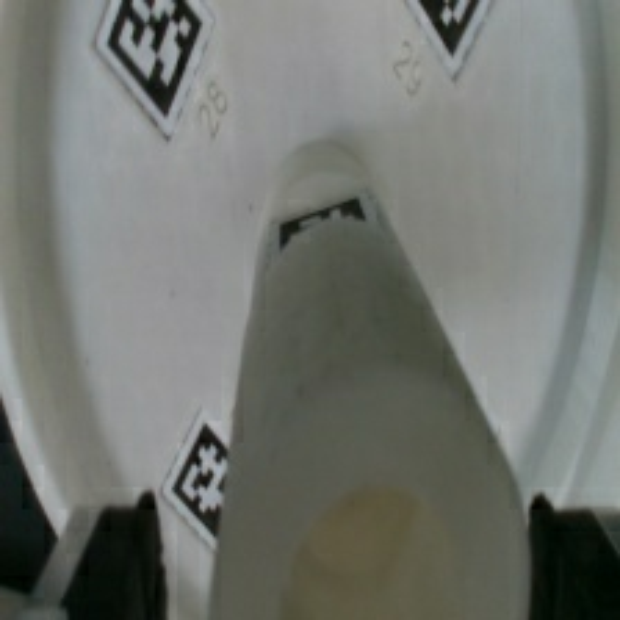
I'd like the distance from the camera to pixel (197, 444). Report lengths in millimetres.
About 159mm
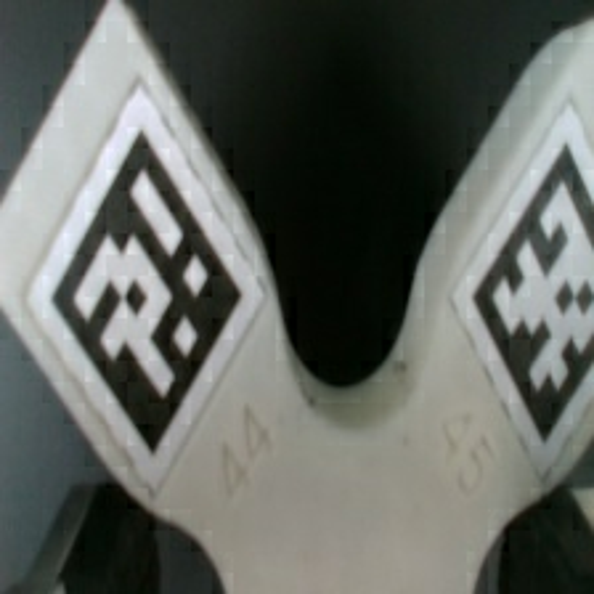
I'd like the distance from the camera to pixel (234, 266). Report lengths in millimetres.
About 61mm
